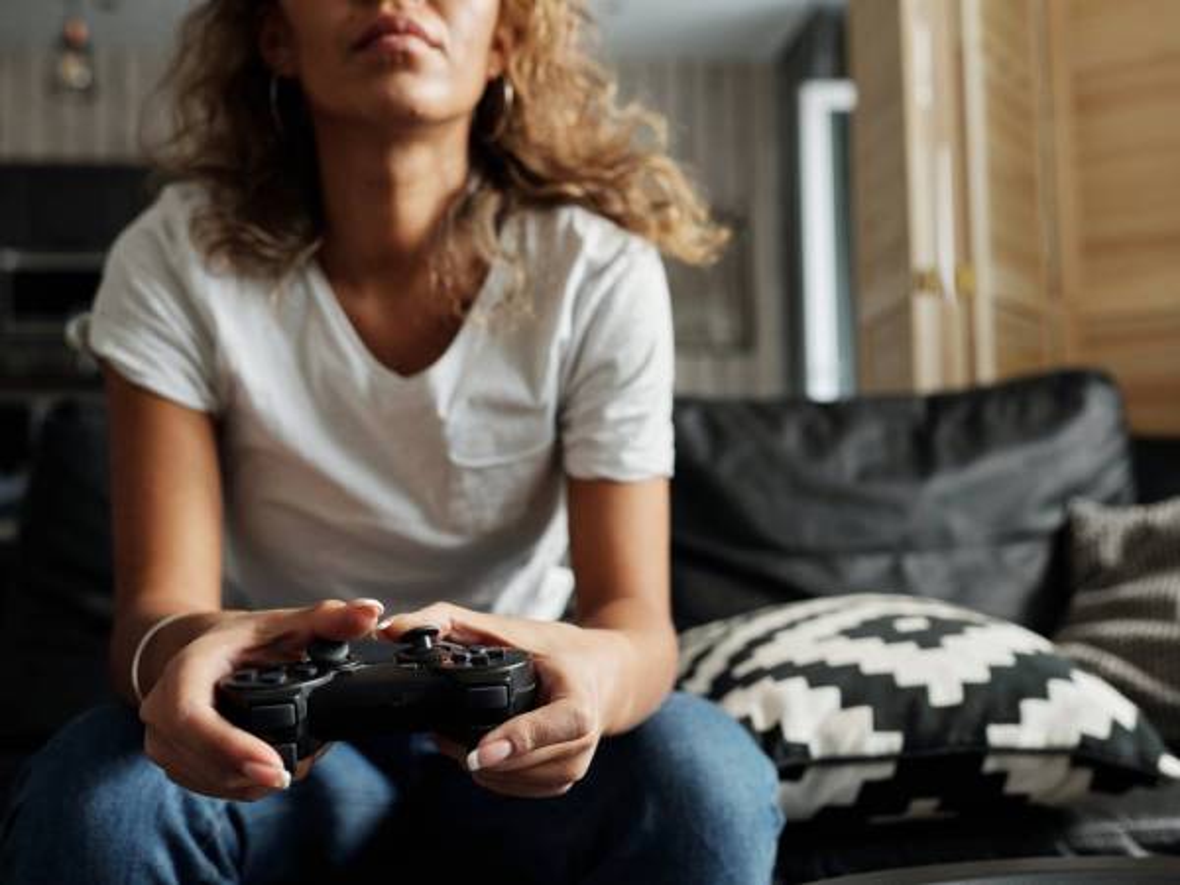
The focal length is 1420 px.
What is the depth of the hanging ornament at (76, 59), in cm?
442.6
